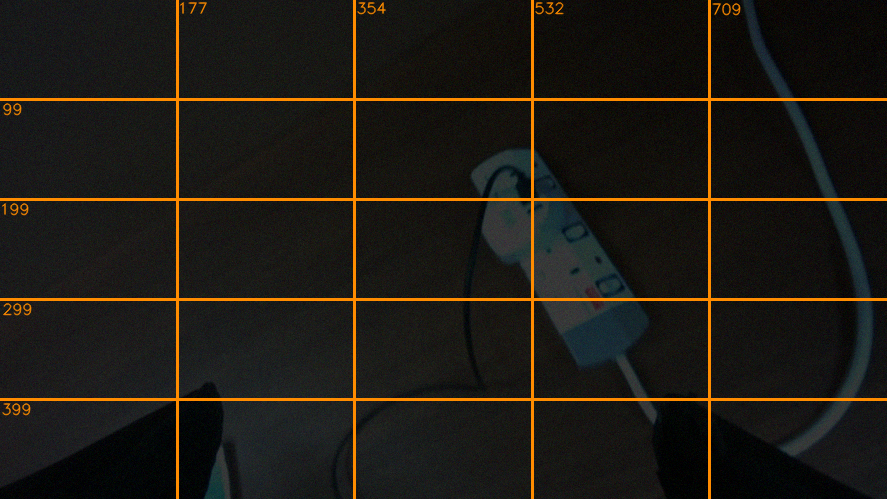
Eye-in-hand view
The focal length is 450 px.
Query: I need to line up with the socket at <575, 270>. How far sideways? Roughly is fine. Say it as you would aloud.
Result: Right eleven centimetres
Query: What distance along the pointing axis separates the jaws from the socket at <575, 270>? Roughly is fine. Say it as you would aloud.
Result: Twenty-six centimetres
